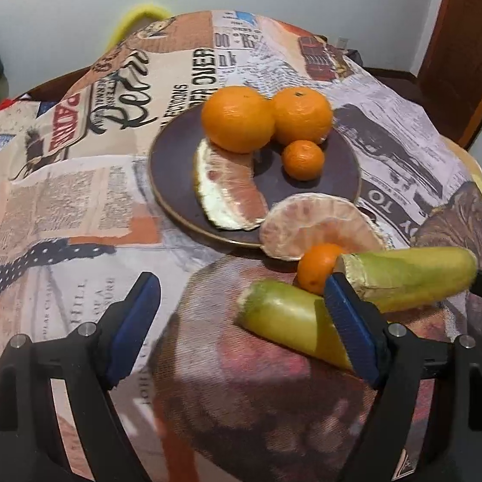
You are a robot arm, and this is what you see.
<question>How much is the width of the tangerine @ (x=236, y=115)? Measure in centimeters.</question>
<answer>The width across the tangerine @ (x=236, y=115) works out to 5.8cm.</answer>
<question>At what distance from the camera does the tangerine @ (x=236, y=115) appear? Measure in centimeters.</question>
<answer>The estimated depth of the tangerine @ (x=236, y=115) from the camera is 19.6cm.</answer>
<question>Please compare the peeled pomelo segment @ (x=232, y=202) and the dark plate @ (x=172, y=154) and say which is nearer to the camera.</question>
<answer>Of the dark plate @ (x=172, y=154) and the peeled pomelo segment @ (x=232, y=202), the one nearer the lens is the peeled pomelo segment.</answer>
